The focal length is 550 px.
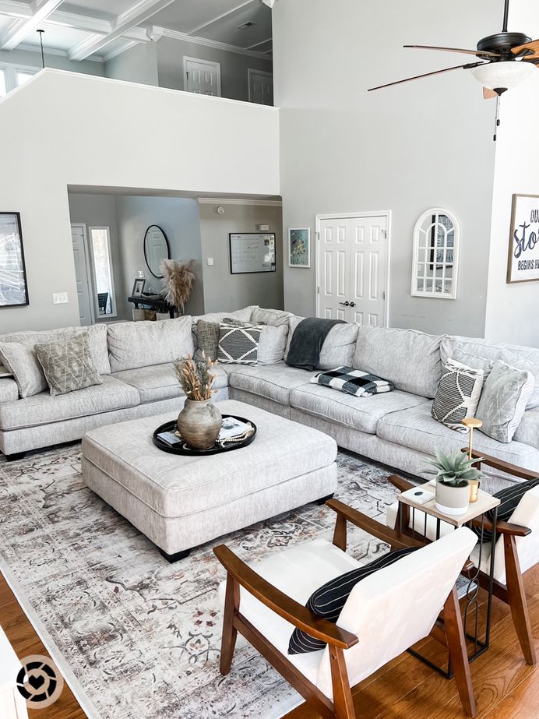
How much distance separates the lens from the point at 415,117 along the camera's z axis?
18.7 feet

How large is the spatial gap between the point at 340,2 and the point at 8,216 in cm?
442

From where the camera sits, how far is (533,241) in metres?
5.73

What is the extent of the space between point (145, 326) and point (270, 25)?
5718 mm

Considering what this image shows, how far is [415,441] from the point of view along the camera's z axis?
3.56 m

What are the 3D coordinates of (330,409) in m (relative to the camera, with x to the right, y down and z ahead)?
(0.46, 0.38, 4.15)

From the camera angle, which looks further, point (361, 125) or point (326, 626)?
point (361, 125)

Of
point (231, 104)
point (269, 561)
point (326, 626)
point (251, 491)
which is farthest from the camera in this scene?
point (231, 104)

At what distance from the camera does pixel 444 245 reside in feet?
18.5

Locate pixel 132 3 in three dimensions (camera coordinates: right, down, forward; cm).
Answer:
(-187, -483, 739)

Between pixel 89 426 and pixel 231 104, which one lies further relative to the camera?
pixel 231 104

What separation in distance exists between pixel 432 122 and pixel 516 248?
153 cm

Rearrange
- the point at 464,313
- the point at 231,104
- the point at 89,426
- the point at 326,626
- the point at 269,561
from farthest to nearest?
the point at 231,104 > the point at 464,313 > the point at 89,426 > the point at 269,561 > the point at 326,626

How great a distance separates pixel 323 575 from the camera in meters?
2.01

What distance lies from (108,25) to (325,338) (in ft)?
20.8

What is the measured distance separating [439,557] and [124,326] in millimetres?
4299

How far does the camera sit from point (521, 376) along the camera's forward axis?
3228mm

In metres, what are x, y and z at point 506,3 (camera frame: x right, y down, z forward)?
(1.25, -1.87, 2.87)

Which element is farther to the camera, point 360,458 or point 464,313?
point 464,313

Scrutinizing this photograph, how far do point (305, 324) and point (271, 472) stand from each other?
2.33 m

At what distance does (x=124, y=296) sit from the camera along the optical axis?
10859 millimetres

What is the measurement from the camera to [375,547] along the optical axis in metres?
2.91

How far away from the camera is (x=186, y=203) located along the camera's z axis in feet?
28.4
